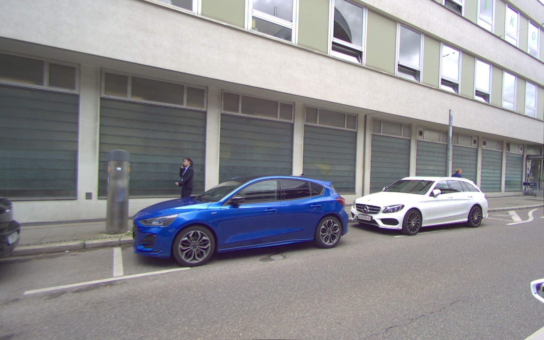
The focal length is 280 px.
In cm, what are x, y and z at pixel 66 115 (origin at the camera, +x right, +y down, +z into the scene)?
(-535, -141, 717)

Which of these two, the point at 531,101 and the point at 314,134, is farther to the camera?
the point at 531,101

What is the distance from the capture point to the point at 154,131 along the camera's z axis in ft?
27.1

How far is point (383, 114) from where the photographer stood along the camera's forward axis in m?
12.6

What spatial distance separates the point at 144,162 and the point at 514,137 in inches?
895

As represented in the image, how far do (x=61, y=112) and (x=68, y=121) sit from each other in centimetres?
26

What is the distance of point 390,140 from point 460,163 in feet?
22.0

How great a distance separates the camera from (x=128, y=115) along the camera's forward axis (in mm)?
7875

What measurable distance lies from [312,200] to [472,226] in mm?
5631

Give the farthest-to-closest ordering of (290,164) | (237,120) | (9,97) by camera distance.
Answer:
(290,164) > (237,120) > (9,97)

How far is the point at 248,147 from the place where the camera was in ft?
32.4

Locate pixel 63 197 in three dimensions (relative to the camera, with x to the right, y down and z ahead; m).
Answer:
(-5.35, 0.61, 7.10)

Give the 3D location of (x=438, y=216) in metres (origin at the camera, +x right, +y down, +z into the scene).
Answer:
(4.51, 1.16, 7.65)

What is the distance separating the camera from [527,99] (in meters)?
20.8

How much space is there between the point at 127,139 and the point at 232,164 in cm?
322

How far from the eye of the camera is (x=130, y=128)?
7940mm

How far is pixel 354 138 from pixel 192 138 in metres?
7.10

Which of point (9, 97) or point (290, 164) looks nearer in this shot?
point (9, 97)

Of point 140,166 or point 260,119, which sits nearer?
point 140,166

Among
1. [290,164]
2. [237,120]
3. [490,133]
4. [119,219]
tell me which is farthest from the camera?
[490,133]

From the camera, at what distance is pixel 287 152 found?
10636 millimetres

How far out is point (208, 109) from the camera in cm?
897

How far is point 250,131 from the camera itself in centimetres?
979
